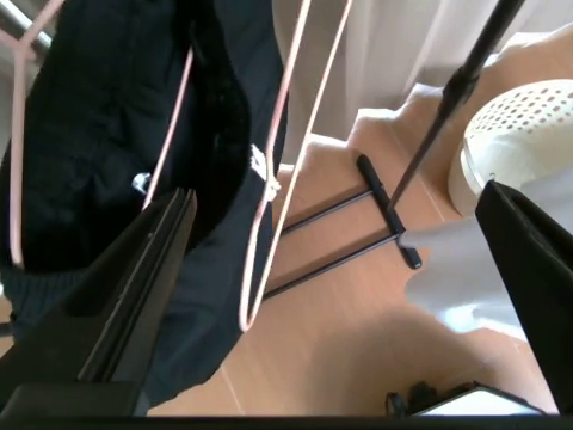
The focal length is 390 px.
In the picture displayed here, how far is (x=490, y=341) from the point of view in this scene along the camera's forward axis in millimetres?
1142

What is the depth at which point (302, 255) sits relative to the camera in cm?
127.1

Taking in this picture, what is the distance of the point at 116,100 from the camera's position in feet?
0.882

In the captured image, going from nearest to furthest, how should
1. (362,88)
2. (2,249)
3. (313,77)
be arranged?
(2,249) < (313,77) < (362,88)

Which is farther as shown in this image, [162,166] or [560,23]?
[560,23]

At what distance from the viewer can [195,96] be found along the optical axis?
1.077 feet

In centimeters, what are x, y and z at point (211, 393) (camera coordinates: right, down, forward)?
(-22.9, 54.7, 121.8)

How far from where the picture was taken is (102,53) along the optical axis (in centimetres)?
25.4

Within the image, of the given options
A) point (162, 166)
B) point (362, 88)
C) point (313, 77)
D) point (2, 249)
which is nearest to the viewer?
point (2, 249)

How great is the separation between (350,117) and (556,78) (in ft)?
2.604

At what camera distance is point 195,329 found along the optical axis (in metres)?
0.387

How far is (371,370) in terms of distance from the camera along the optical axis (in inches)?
46.13

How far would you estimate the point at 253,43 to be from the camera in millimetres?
355

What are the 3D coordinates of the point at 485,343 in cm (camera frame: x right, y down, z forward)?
(59.4, 38.4, 114.4)

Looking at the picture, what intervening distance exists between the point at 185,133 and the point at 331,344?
1.019 metres

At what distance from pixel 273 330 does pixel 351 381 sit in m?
0.281

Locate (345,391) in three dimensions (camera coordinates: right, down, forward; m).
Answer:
(0.177, 0.527, 1.170)

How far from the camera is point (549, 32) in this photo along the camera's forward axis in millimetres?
1287

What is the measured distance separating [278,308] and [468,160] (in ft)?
2.321

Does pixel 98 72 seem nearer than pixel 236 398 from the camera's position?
Yes

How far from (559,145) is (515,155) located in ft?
0.416

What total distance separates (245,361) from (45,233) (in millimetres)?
1090

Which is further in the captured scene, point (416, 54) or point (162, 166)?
point (416, 54)
